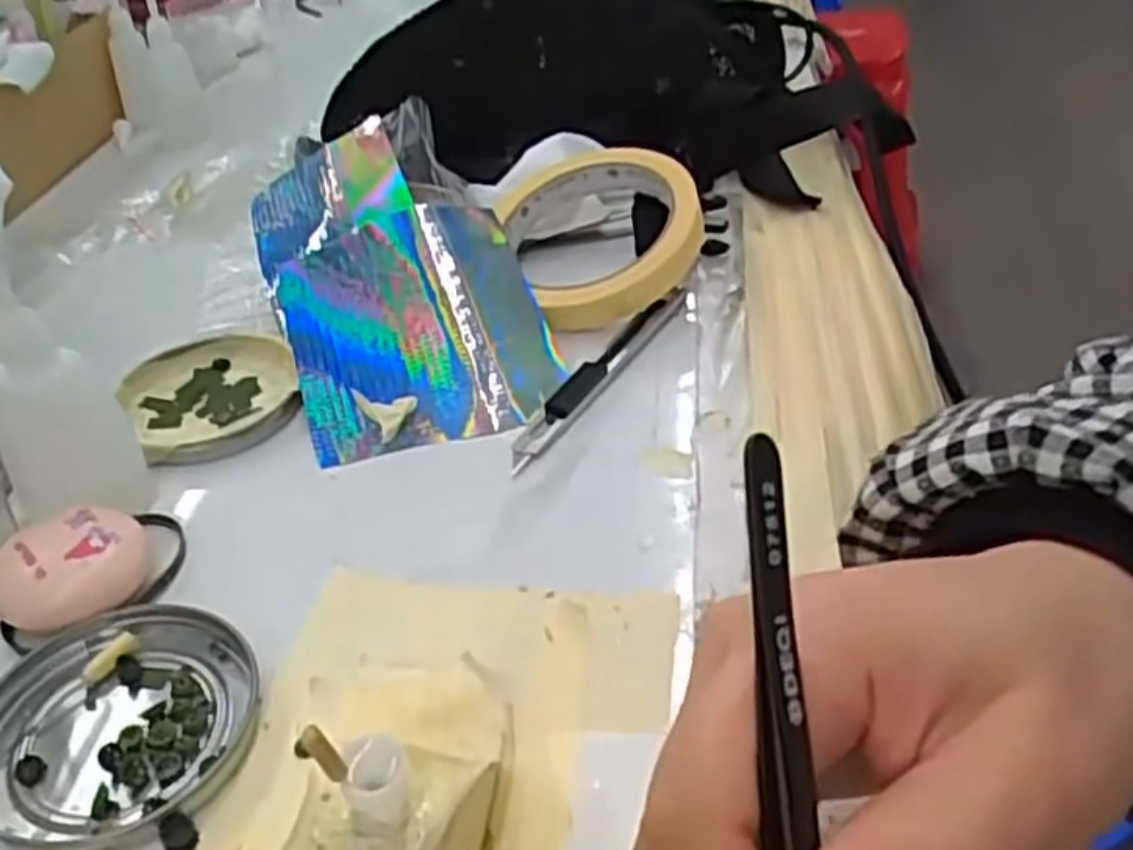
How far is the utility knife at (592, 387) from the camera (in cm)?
39.9
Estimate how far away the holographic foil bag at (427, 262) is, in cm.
43.2
